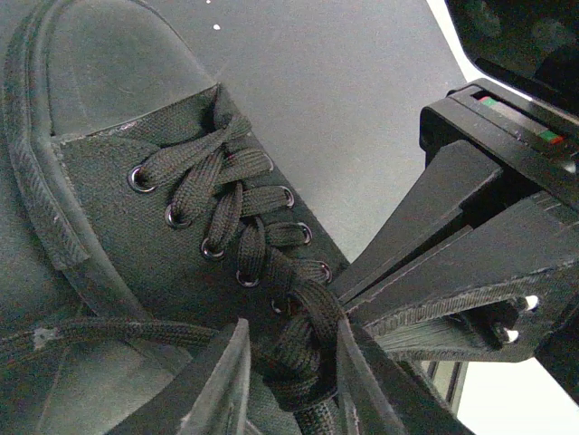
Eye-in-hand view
How far from the camera would you say the point at (34,239) is? Tell me briefly. Depth: 121mm.
What's the distance from my viewpoint to the point at (469,420)? Tell me briefly. I'd say 283mm.
Work out how far the point at (117,275) is from the camera's viewpoint. Tell me briefly. Close to 110mm.
Which of these two is further from the camera: the point at (262,85), the point at (102,151)? Tell me briefly. Looks like the point at (262,85).
I'd like the distance from the camera to the point at (38,343). Tell me briefly. Around 111mm.
how far is the point at (34,239) from the point at (469,420) in real life
Tell me briefly. Roughly 322mm in a straight line.
